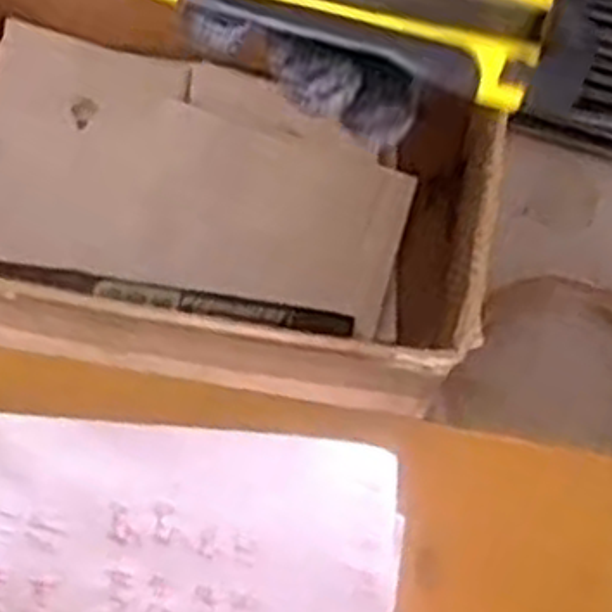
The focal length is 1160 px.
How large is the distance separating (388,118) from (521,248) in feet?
0.528

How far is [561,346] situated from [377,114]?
0.571 ft

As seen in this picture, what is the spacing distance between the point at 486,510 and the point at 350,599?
50 millimetres

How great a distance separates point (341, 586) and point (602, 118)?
236 mm

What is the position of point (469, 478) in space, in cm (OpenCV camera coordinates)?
(5.0, 5.2, 35.6)

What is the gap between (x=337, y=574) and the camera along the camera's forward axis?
0.343 metres

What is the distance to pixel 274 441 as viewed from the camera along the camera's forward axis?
34.5 cm

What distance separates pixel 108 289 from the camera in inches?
17.51

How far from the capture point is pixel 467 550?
0.355m

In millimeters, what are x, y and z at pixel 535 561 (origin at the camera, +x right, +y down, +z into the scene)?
(70, 78, 355)

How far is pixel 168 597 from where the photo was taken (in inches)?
13.32

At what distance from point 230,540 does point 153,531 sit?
23 millimetres

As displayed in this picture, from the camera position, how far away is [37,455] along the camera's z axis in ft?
1.114

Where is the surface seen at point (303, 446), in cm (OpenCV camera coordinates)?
(-0.1, 4.2, 34.5)

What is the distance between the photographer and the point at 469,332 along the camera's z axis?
1.163ft

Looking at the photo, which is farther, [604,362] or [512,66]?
[604,362]

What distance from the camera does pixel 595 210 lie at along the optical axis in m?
0.478

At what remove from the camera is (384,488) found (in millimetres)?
342

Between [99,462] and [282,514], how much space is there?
2.20 inches

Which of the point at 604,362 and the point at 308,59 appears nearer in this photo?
the point at 308,59
